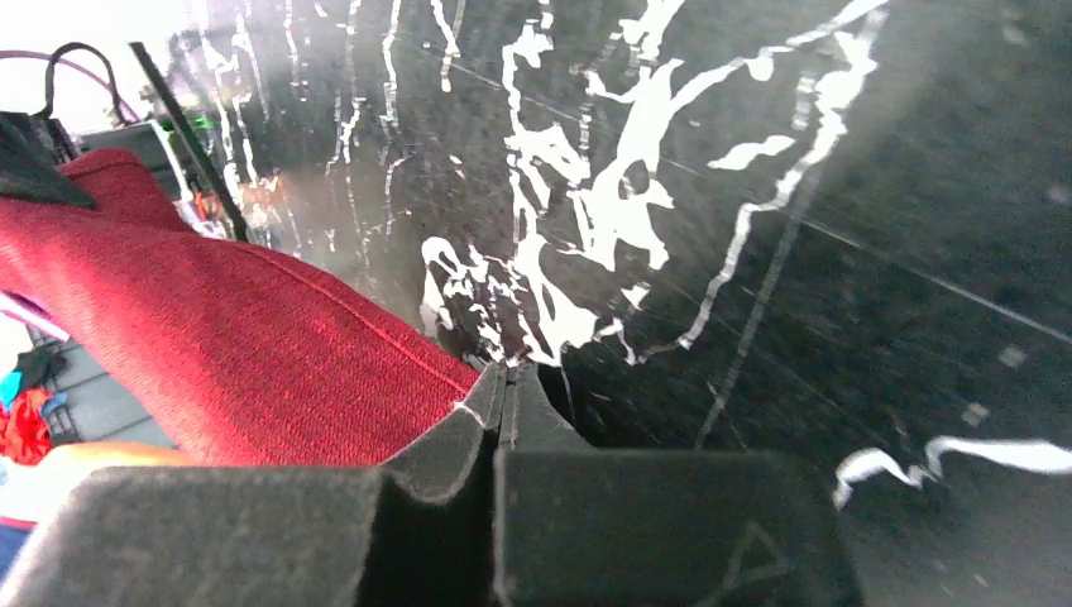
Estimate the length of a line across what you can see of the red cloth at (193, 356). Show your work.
True span ≈ 6.0 cm
Edges: (155, 416), (264, 248)
Span in the image = √((264 - 155)² + (416 - 248)²) = 200 px
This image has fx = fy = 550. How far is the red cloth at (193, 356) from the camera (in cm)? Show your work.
Distance from the camera = focal length × true span / span in the image = 550 × 6.0 / 200 = 16.5 cm
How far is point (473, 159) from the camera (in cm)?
13.1
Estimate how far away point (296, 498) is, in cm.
3.2
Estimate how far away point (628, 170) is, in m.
0.095
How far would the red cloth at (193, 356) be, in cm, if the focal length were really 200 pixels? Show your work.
Distance from the camera = focal length × true span / span in the image = 200 × 6.0 / 200 = 6.0 cm
